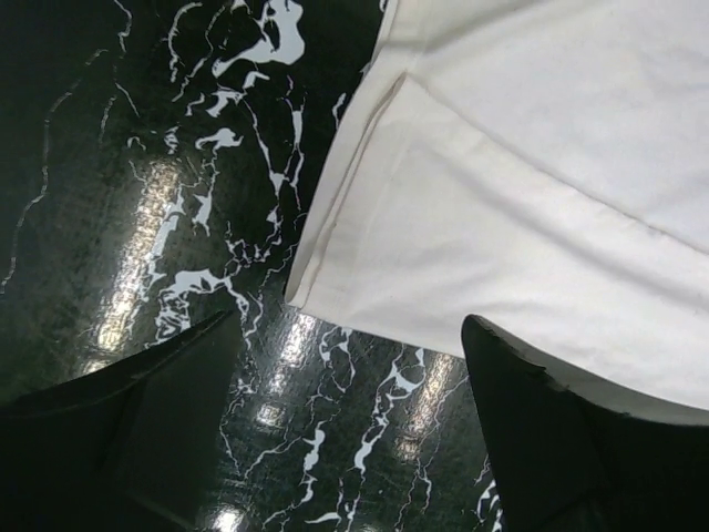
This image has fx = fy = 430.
the spot at pixel (633, 359) or the spot at pixel (527, 188) farther away - The spot at pixel (633, 359).
the spot at pixel (675, 255) distance from lens - 31cm.
camera-to-spot at pixel (522, 300) distance - 29cm.
the spot at pixel (237, 459) observed depth - 26cm.
